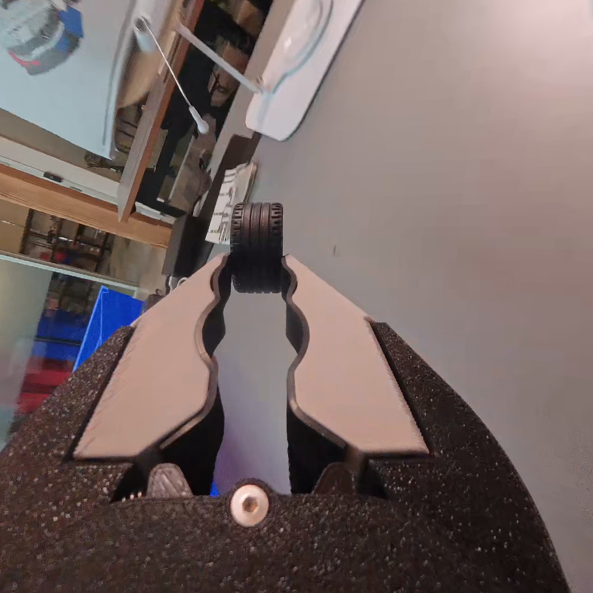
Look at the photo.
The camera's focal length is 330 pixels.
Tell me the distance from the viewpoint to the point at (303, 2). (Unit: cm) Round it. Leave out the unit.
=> 40
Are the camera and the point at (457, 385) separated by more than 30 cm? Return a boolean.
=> False
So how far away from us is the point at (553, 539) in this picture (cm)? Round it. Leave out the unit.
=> 13
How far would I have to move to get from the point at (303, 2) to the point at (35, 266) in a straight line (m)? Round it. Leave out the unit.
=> 4.10
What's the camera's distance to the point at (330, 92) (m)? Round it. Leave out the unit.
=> 0.32
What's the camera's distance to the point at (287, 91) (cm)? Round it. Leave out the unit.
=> 38
